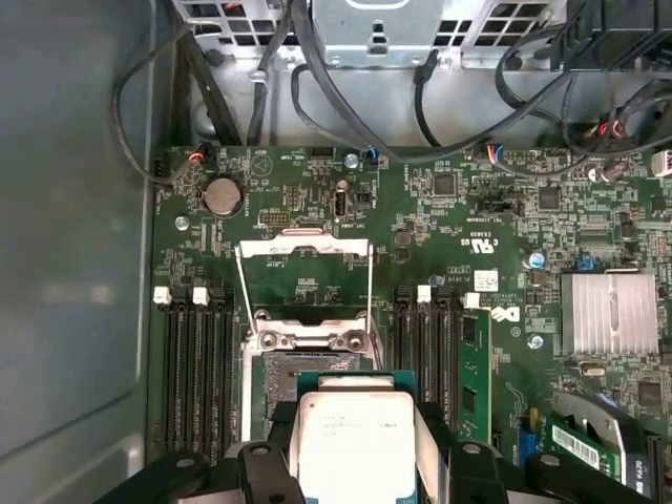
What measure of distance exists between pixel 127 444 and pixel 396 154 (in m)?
0.203

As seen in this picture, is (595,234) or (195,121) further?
(195,121)

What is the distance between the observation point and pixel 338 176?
23.3 centimetres

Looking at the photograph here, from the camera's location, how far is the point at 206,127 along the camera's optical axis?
252 millimetres

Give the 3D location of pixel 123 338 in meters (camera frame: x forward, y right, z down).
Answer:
(0.206, -0.105, 0.041)

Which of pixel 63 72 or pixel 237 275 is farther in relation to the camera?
pixel 237 275

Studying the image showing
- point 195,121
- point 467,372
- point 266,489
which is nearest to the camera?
point 266,489

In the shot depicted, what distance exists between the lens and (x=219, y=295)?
21.9 cm

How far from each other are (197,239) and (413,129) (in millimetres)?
140

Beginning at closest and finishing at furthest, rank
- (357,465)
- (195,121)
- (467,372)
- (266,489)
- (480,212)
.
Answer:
(266,489)
(357,465)
(467,372)
(480,212)
(195,121)

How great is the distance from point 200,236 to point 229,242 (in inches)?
0.66

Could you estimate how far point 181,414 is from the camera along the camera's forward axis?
223mm

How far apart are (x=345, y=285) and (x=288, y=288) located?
0.104ft

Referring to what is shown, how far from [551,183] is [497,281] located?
0.063m

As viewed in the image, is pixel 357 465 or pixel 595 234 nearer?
pixel 357 465

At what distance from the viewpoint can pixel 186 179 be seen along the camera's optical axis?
23.5cm

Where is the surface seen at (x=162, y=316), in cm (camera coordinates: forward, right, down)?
(22.8, -9.4, 3.3)

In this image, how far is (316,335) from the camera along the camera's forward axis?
0.221m

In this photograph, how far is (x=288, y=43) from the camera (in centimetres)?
24.3

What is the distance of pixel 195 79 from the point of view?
0.809 ft

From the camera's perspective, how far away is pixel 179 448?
222 millimetres

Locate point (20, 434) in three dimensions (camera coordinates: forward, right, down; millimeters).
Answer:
(141, -107, 61)

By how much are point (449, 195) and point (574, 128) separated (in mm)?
83
